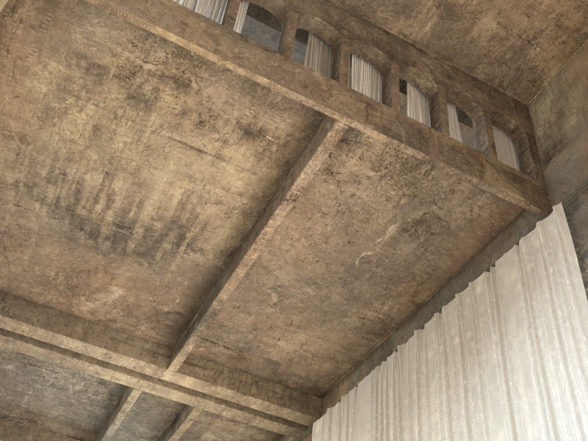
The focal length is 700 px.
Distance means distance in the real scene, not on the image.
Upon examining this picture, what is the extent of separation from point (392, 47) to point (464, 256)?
3666 millimetres

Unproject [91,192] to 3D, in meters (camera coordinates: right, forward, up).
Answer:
(-3.33, 11.74, 0.46)

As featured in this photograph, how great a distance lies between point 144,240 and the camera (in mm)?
12455

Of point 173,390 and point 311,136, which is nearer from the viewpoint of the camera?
point 311,136

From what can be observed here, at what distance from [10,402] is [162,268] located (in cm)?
694

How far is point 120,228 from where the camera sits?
12.3m

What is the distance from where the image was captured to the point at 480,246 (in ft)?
39.1

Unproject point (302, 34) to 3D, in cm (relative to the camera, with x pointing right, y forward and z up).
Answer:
(13, 1173, 298)

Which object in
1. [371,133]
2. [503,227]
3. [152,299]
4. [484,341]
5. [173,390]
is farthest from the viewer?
[173,390]

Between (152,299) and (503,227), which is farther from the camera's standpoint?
(152,299)

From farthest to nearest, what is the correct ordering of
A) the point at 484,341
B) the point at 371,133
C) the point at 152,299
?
the point at 152,299
the point at 484,341
the point at 371,133

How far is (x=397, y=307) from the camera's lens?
13216 mm

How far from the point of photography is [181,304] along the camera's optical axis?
1365 cm

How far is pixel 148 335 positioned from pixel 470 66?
26.6 feet

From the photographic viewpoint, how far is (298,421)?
607 inches

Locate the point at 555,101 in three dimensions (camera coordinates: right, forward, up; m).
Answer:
(4.28, 11.75, 1.93)

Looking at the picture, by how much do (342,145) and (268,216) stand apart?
5.40ft

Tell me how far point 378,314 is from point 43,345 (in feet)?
22.3

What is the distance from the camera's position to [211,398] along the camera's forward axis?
15.2 metres

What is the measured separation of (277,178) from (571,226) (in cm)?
442

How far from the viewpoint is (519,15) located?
37.5 feet

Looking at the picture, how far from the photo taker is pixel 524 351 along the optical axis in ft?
31.5

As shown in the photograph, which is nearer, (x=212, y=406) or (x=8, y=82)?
(x=8, y=82)
